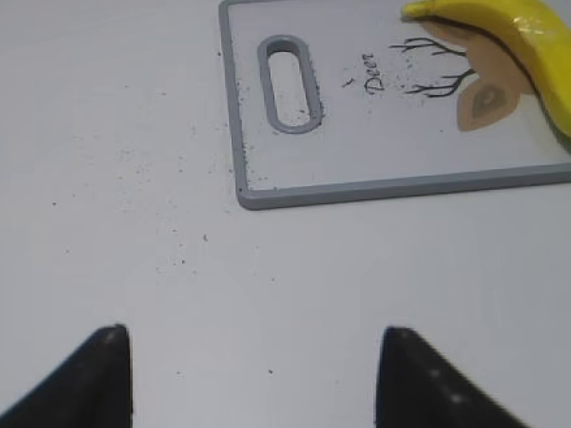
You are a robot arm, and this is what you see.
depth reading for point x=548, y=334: 360 mm.
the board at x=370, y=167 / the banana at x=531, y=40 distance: 151 mm.
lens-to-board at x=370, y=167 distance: 432 mm.
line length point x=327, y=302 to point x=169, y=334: 93 mm.
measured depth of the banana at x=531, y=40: 465 mm.
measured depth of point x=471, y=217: 410 mm.
